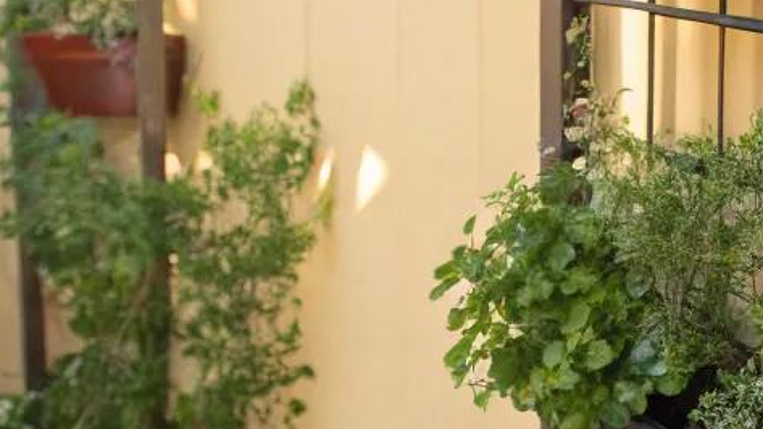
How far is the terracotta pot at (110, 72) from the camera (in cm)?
400.4
